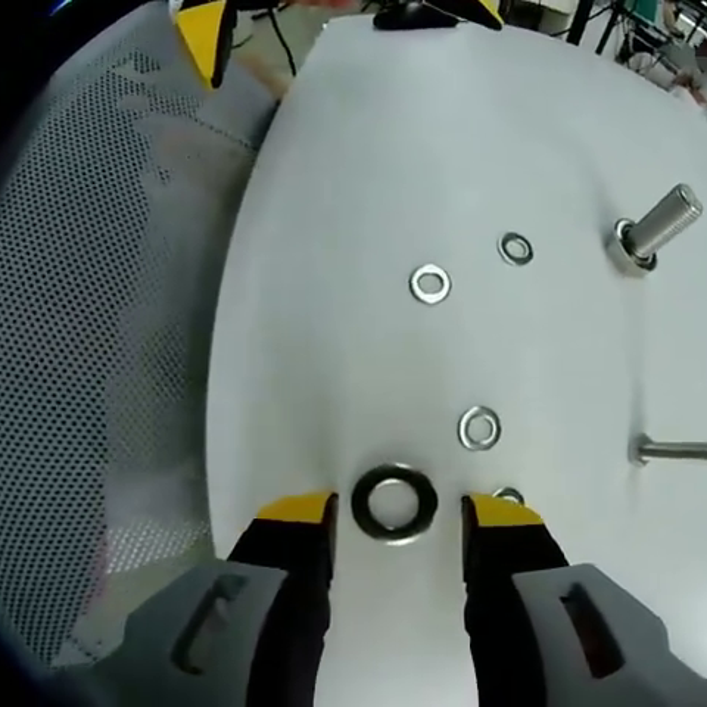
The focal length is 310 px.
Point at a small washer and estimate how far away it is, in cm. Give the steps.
Position in the image: (430, 285)
Edges: (410, 284), (451, 284)
Size in the image = 451 - 410 = 41 px
True size ≈ 1.9 cm
Depth = focal length * true size / size in the image = 310 * 1.9 / 41 = 14.4 cm
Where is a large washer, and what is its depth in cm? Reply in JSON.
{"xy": [395, 503], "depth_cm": 12.3}
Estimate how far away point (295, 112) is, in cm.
17.2
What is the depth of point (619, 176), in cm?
15.6
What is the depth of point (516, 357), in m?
0.13
